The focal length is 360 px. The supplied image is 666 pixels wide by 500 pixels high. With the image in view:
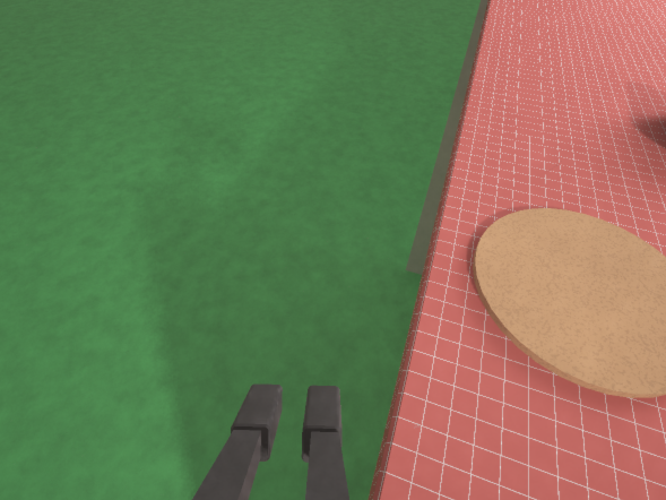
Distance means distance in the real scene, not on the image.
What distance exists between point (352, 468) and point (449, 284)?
0.895 meters

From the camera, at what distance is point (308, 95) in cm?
205.8

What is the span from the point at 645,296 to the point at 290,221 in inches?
51.50

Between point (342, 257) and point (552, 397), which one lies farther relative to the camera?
point (342, 257)

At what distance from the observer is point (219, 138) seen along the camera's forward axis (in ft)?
5.826

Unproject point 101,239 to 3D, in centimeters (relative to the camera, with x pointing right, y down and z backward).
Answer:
(-87.4, -4.2, -135.1)

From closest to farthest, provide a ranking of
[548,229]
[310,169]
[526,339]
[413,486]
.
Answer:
[413,486], [526,339], [548,229], [310,169]

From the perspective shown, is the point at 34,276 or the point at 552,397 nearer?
the point at 552,397

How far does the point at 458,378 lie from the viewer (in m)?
0.139

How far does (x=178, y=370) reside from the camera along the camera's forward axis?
1.042 metres

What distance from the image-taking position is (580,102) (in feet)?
0.900

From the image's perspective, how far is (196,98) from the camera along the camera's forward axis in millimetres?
2019

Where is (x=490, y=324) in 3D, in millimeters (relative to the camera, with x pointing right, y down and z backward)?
(67, 31, -154)

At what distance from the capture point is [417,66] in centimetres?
231.9

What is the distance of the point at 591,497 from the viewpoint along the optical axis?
11.6cm

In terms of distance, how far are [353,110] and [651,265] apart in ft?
6.408

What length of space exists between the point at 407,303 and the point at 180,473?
2.557 feet
